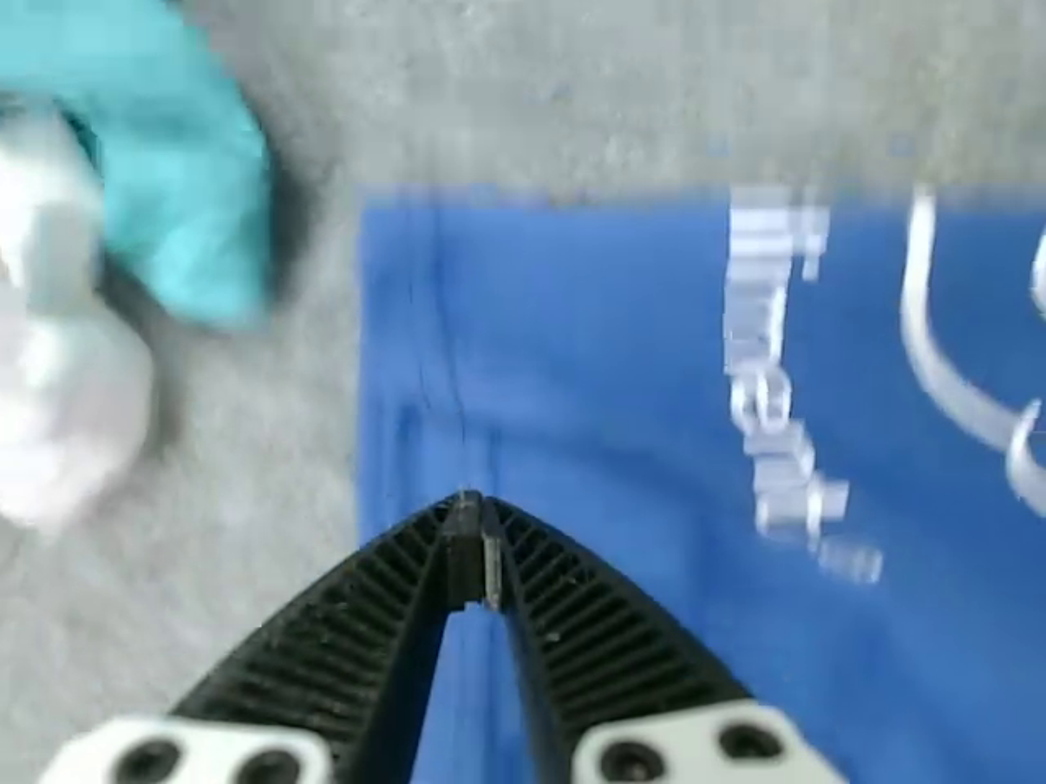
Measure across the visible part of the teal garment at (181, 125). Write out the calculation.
Real size ≈ 3.7 cm
Endpoints: (102, 178), (237, 89)
Size in pixels = √((237 − 102)² + (178 − 89)²) = 162 px
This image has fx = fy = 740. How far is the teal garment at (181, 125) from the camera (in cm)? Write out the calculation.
Depth = focal length × real size / size in pixels = 740 × 3.7 / 162 = 16.9 cm
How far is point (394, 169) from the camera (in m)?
0.16
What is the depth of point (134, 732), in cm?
7.4
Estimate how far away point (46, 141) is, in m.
0.16
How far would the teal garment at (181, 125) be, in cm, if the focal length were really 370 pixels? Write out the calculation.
Depth = focal length × real size / size in pixels = 370 × 3.7 / 162 = 8.5 cm
